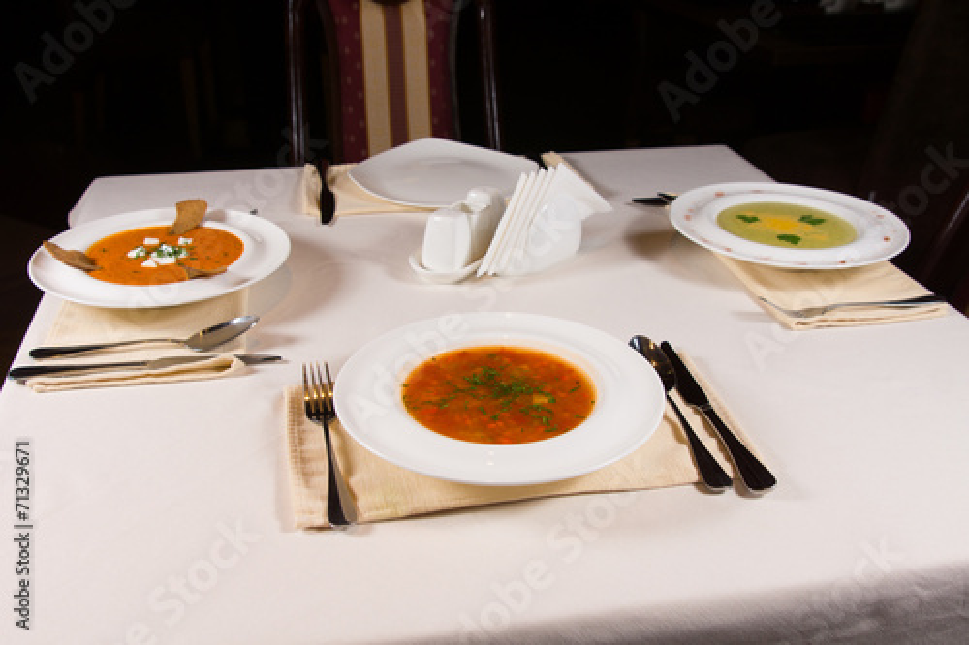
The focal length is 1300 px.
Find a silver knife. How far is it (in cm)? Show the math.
Location: (125, 365)
Edge pixels: (6, 376), (281, 357)
Size in the image = sqrt((281 - 6)^2 + (376 - 357)^2) = 276 px
Real size: about 23.5 cm
Depth = focal length * real size / size in the image = 1300 * 23.5 / 276 = 110.7 cm
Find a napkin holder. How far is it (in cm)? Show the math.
Location: (508, 229)
Edge pixels: (411, 264), (601, 196)
Size in the image = sqrt((601 - 411)^2 + (264 - 196)^2) = 202 px
Real size: about 20.1 cm
Depth = focal length * real size / size in the image = 1300 * 20.1 / 202 = 129.4 cm
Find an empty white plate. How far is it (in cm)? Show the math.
Location: (437, 173)
Edge pixels: (349, 175), (537, 165)
Size in the image = sqrt((537 - 349)^2 + (175 - 165)^2) = 188 px
Real size: about 22.9 cm
Depth = focal length * real size / size in the image = 1300 * 22.9 / 188 = 158.4 cm
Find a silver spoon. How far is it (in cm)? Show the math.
Location: (192, 341)
Edge pixels: (31, 355), (258, 320)
Size in the image = sqrt((258 - 31)^2 + (355 - 320)^2) = 230 px
Real size: about 20.8 cm
Depth = focal length * real size / size in the image = 1300 * 20.8 / 230 = 117.6 cm
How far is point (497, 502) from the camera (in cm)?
99.0
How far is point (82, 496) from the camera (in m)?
0.993
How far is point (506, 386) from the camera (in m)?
1.060
